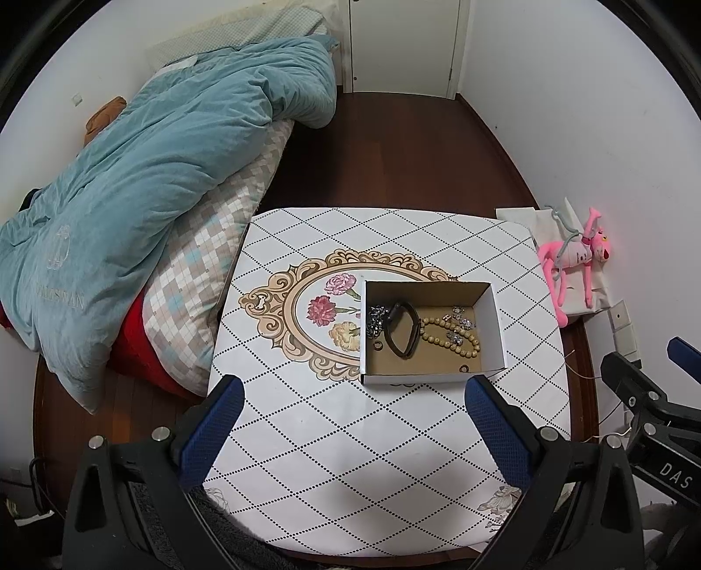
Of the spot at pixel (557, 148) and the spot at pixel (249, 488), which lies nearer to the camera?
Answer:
The spot at pixel (249, 488).
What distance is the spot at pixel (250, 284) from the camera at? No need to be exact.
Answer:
421 millimeters.
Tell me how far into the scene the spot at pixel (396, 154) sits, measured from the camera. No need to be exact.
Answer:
1283 millimeters.
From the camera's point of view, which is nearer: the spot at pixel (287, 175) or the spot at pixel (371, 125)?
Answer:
The spot at pixel (287, 175).
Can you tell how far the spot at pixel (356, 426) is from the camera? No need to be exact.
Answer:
322 millimeters.
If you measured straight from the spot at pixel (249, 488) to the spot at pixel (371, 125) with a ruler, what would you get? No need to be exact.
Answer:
1796 millimeters.
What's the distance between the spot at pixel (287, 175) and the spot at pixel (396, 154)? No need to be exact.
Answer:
587 millimeters.
